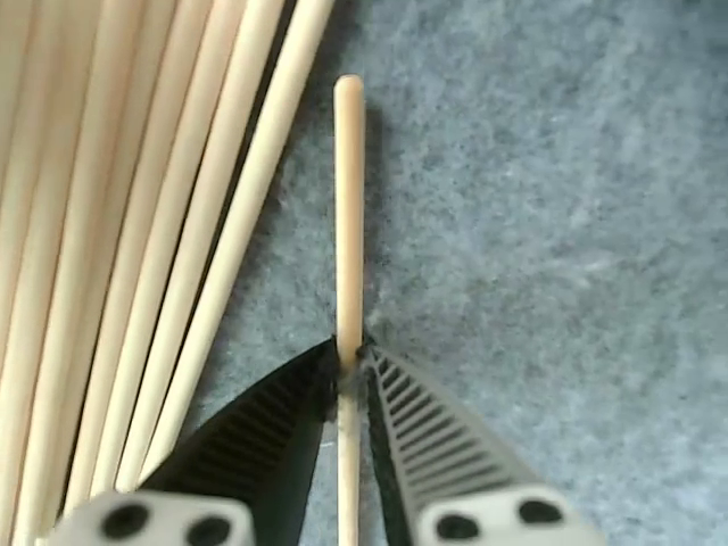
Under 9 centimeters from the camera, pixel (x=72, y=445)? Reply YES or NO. NO
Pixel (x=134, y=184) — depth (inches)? The depth is 3.9 inches.
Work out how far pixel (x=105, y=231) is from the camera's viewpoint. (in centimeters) Pixel (x=105, y=231) sits about 10.4 centimeters away.
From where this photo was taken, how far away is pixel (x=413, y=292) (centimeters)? The camera is 11.3 centimeters from pixel (x=413, y=292).
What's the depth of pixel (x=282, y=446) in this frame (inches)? Its depth is about 3.6 inches.
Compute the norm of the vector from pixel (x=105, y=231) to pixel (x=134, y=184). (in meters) Roughly 0.012 meters.
